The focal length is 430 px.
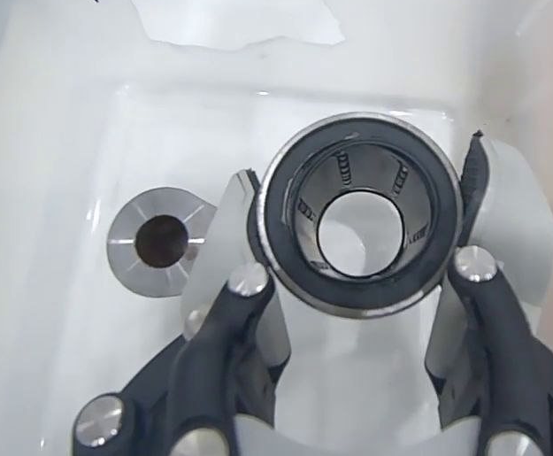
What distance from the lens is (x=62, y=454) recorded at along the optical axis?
0.687ft

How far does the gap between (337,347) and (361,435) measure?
0.125ft

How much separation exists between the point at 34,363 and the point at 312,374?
0.12 metres

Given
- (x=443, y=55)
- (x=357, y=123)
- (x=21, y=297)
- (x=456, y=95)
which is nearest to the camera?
(x=357, y=123)

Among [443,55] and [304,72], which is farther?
[304,72]

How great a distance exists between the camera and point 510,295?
7.9 centimetres

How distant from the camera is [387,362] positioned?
191 mm

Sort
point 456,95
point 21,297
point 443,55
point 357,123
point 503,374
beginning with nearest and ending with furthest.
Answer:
point 503,374 < point 357,123 < point 443,55 < point 456,95 < point 21,297

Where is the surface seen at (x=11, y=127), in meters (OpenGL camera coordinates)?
(-0.102, 0.039, -0.183)

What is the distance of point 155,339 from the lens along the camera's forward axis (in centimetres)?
20.9

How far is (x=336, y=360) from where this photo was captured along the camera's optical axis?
0.638ft

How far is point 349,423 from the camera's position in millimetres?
191

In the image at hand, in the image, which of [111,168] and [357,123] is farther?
[111,168]

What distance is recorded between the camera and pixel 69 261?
21.8 cm

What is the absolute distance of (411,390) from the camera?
188 mm

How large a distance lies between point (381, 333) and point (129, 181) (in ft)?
0.45

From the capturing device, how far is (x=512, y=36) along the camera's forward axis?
128 mm

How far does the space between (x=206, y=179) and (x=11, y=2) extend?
9.8 cm

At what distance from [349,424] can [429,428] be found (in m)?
0.04

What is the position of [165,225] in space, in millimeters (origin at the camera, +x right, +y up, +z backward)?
(-39, 1, -163)

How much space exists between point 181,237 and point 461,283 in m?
0.11

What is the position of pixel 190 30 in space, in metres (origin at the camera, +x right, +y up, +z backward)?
(-0.035, 0.077, -0.170)

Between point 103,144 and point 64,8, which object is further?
point 103,144
